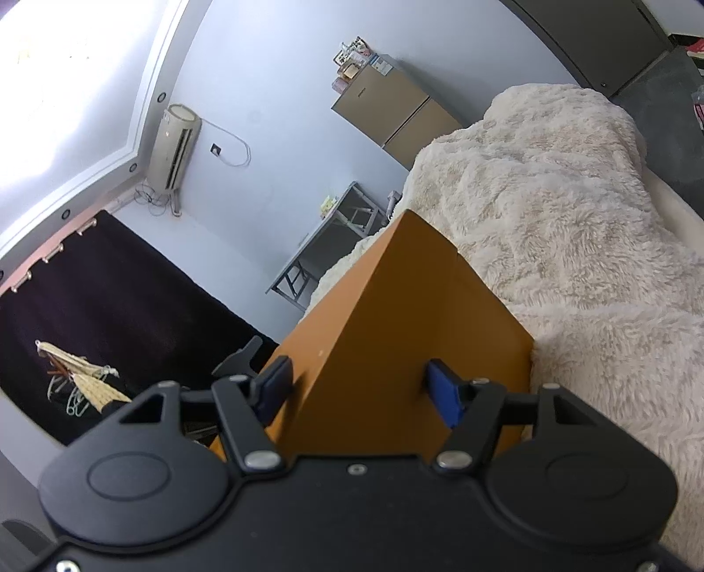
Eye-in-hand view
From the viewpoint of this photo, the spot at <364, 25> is 144.3 cm away.
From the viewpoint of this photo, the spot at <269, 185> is 236.0 cm away.
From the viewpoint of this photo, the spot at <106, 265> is 197.5 cm away.
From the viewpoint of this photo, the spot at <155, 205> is 259.5 cm away.
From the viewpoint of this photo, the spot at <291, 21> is 151.1 cm away.
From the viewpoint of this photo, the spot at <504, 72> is 138.7 cm away.
